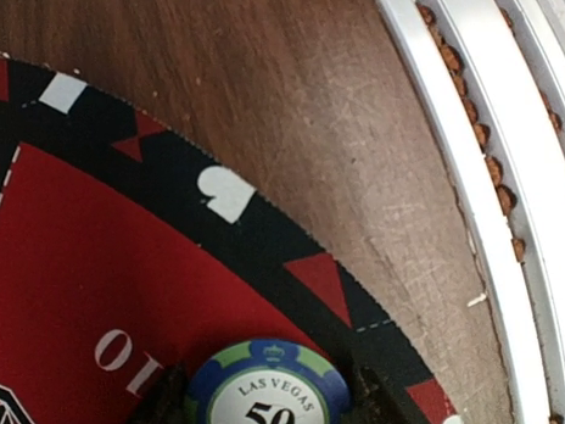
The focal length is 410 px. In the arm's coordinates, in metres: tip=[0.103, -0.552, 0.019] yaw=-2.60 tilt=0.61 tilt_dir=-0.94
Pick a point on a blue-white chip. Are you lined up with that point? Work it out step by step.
Blue-white chip: pixel (267, 397)
Going straight down, the gripper lands at: (267, 387)
Offset right in the picture ≈ 0.001 m
Offset up in the picture ≈ 0.001 m
Picture right, in the arm's axes = (cos(yaw), sin(yaw)) = (cos(-2.60), sin(-2.60)) = (-0.857, -0.516)
Picture up, in the arm's axes = (-sin(yaw), cos(yaw)) = (0.516, -0.857)
Move = offset right · picture right + offset up · picture up = 0.001 · (-0.857, -0.516) + 0.001 · (0.516, -0.857) = (0.000, -0.001) m
New position = tip + move = (0.103, -0.552) + (0.000, -0.001) = (0.103, -0.553) m
Length of the move = √(0.000² + (-0.001)²) = 0.001 m
Lined up (within 0.02 m)? 0.001 < 0.02, so yes
